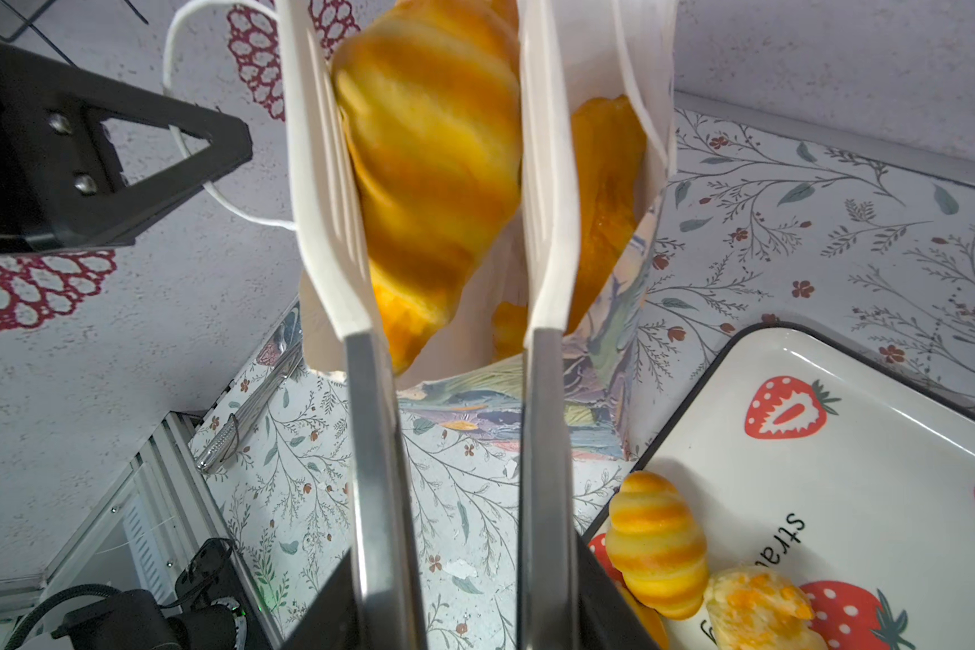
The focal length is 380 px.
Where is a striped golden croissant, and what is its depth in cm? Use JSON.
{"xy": [656, 543], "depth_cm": 26.4}
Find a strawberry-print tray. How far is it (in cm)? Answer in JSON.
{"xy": [840, 482], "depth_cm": 28.1}
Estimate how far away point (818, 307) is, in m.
0.33
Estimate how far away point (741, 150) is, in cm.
39.8
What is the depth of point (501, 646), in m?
0.33
